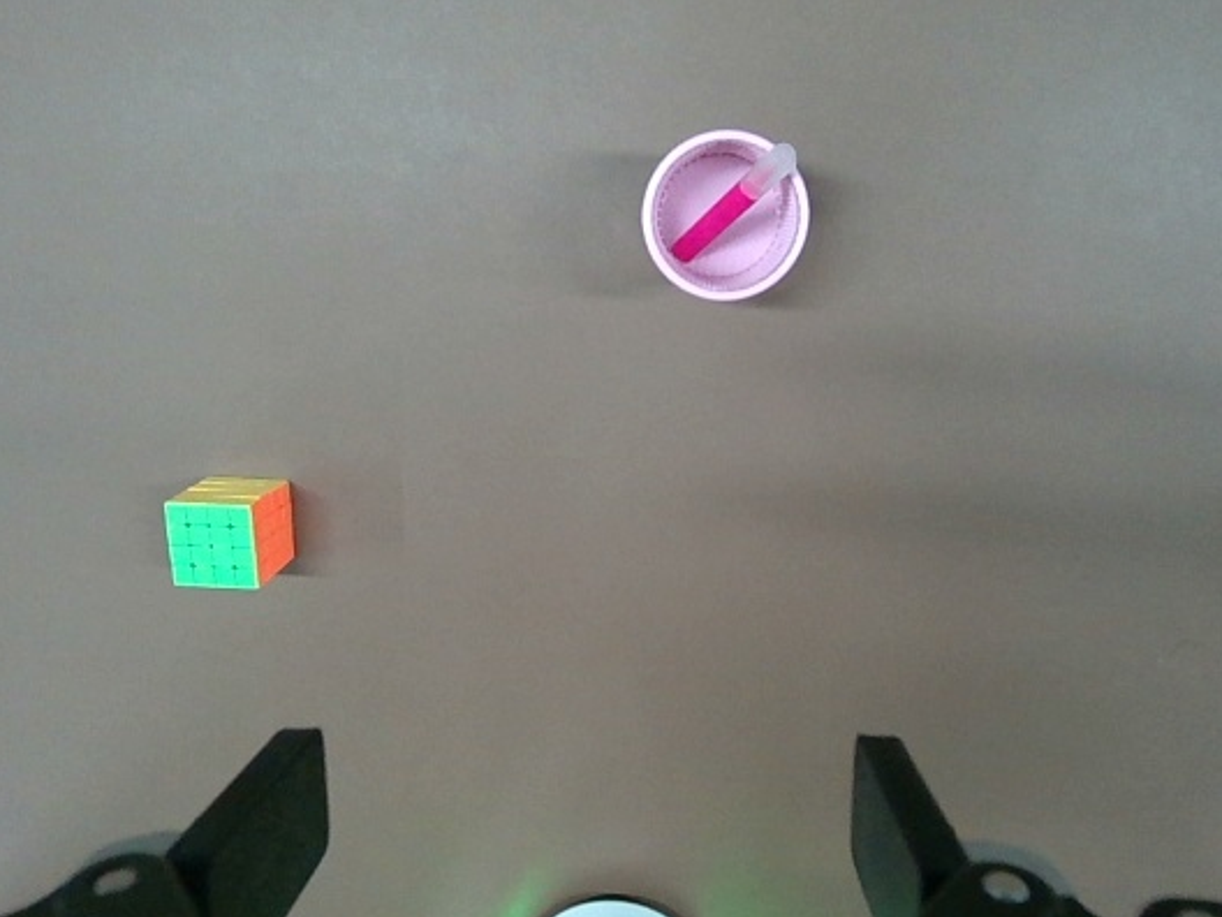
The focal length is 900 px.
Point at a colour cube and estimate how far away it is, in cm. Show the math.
Position in the image: (230, 526)
Edges: (229, 478), (229, 587)
Size in the image = 587 - 478 = 109 px
Real size ≈ 7.5 cm
Distance = focal length * real size / size in the image = 900 * 7.5 / 109 = 61.9 cm
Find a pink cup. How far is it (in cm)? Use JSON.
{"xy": [744, 244], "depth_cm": 56.9}
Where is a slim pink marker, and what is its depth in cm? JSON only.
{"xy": [781, 160], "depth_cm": 46.7}
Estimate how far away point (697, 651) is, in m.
0.654
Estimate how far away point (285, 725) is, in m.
0.686
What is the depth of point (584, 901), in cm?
71.2
